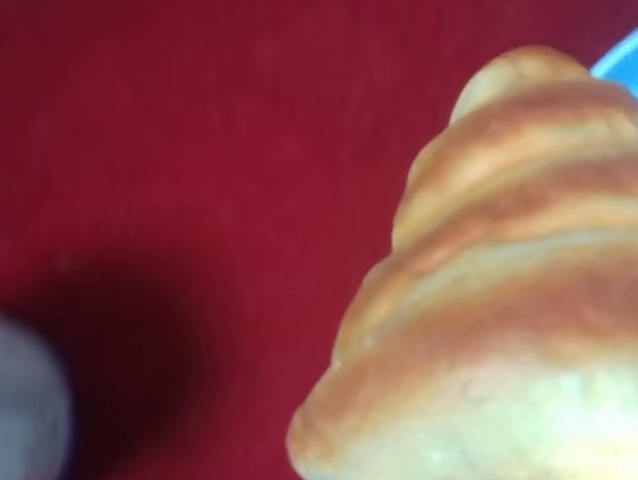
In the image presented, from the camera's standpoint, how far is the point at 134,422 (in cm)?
27.0

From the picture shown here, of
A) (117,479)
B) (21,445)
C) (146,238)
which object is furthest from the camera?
(146,238)

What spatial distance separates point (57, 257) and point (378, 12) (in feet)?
0.394

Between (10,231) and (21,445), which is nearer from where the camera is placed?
(21,445)

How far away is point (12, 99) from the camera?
0.301 m

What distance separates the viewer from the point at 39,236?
28.9 cm

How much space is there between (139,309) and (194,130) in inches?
2.23

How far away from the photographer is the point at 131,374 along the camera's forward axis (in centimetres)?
27.4

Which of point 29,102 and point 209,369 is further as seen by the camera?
point 29,102

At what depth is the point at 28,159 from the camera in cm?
29.6

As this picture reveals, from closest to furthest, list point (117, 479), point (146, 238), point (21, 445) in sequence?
point (21, 445) → point (117, 479) → point (146, 238)

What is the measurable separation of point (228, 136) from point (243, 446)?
92 millimetres

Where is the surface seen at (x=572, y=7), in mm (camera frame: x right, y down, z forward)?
(74, -68, 289)

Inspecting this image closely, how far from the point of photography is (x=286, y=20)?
0.300 meters

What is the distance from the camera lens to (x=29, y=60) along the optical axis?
30.4cm

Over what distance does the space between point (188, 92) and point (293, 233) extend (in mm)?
56

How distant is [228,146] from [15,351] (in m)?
0.087

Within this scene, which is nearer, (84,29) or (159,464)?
(159,464)

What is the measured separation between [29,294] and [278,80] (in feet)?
0.318

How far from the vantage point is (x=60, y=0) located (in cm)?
30.8

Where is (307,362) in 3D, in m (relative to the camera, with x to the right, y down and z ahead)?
(-0.003, 0.034, 0.271)

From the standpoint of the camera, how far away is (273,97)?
29.6 cm

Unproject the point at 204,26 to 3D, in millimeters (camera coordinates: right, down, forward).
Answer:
(-35, -65, 302)
